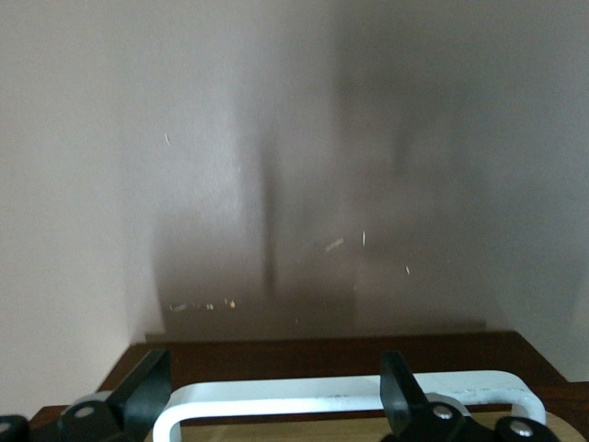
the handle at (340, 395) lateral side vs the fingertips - Right
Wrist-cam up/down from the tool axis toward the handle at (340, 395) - Down
